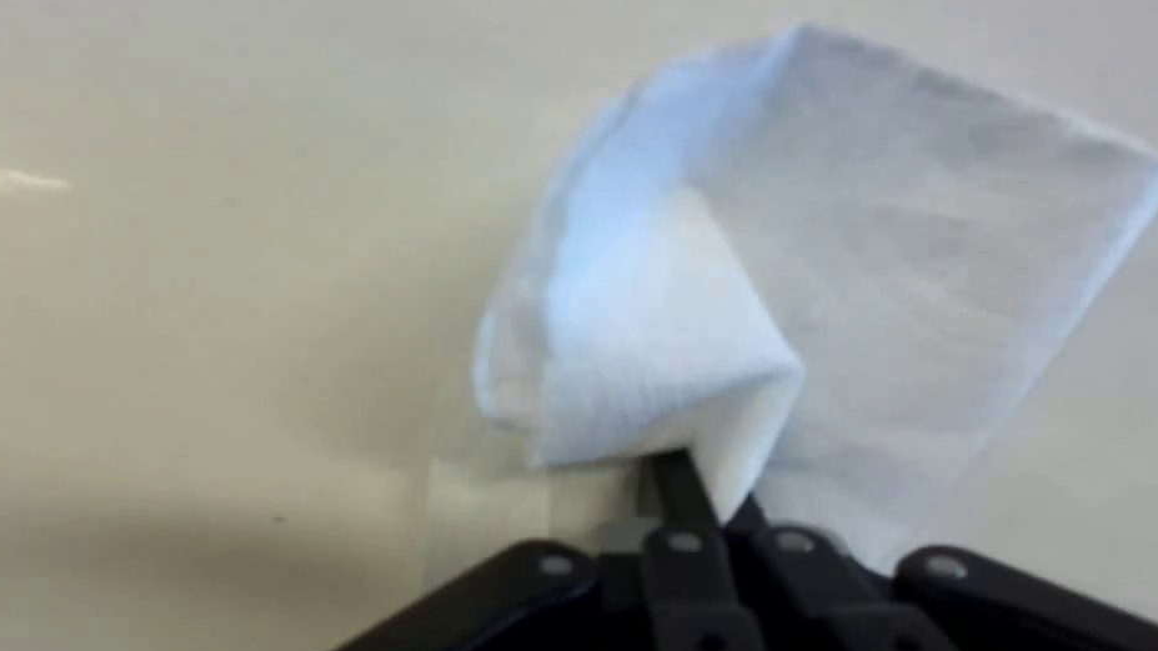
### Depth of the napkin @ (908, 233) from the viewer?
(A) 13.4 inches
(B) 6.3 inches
(B) 6.3 inches

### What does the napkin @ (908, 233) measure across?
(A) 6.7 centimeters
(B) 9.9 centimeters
(B) 9.9 centimeters

